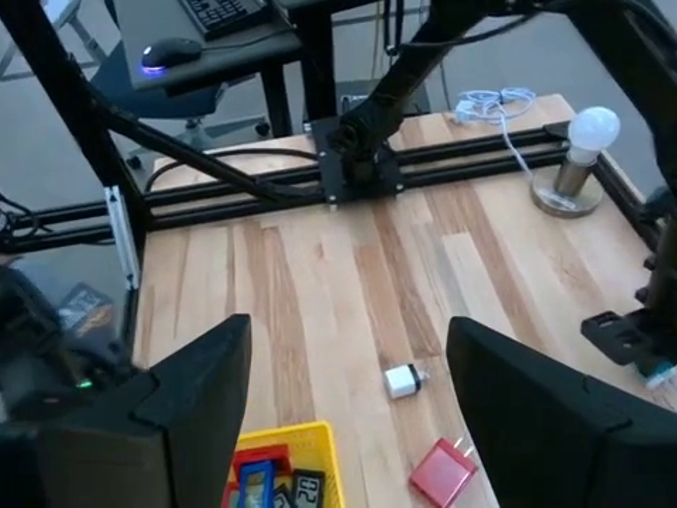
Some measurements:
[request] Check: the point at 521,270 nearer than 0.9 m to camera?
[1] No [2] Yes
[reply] 2
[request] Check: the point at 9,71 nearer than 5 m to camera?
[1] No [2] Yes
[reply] 2
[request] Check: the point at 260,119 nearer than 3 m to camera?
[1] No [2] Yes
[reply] 2
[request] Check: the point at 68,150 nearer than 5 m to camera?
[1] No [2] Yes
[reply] 2
